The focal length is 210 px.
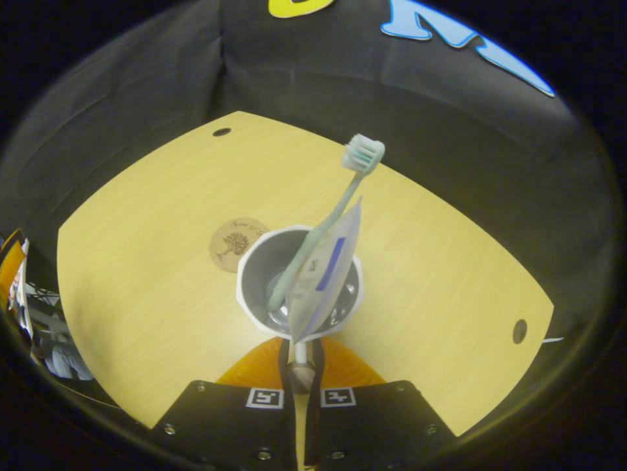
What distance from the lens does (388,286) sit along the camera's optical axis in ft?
0.842

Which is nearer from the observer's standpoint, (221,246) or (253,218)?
(221,246)

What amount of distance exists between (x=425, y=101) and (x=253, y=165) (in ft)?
1.221

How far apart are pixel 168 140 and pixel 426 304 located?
3.743 ft

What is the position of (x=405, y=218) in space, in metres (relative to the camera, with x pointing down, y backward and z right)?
(-0.033, -0.327, 0.154)

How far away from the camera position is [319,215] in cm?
31.9

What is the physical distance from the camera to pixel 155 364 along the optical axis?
0.549 ft

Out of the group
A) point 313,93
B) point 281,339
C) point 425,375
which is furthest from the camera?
point 313,93

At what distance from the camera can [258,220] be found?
30.7 centimetres

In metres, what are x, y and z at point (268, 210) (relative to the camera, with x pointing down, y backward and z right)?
(-0.044, -0.320, -0.069)

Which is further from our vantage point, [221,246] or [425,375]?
[221,246]

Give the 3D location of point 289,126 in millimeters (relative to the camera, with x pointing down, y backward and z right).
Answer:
(-338, -501, -60)

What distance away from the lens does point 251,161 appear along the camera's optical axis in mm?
397

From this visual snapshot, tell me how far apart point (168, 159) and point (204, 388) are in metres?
0.558

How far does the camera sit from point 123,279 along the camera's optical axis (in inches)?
9.02

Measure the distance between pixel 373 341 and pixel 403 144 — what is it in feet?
1.345

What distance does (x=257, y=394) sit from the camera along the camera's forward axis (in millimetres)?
58

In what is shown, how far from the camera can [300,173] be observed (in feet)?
1.242

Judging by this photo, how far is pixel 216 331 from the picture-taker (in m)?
0.211

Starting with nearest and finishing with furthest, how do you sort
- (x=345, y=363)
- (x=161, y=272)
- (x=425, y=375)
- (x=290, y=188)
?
1. (x=345, y=363)
2. (x=425, y=375)
3. (x=161, y=272)
4. (x=290, y=188)

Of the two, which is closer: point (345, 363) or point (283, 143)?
point (345, 363)

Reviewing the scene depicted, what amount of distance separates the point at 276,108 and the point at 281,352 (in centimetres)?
70.5

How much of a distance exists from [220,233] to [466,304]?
389 mm
